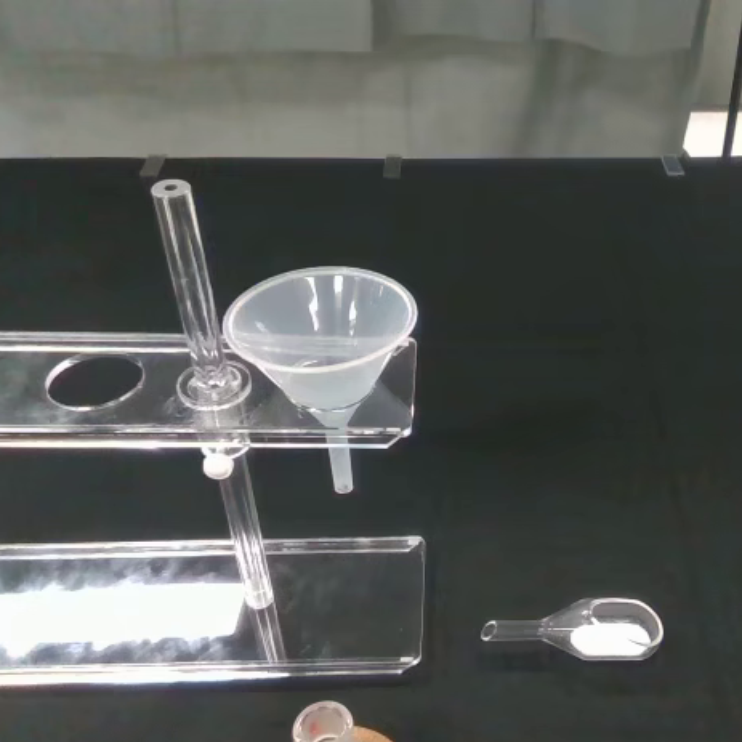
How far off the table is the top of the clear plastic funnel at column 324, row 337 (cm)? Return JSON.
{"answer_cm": 21.6}

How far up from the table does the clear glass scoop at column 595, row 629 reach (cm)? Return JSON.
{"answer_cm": 1.8}

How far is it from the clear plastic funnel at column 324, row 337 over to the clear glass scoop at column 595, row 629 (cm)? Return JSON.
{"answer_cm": 24.0}

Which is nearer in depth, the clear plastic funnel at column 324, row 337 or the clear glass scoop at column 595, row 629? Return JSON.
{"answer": "clear plastic funnel"}

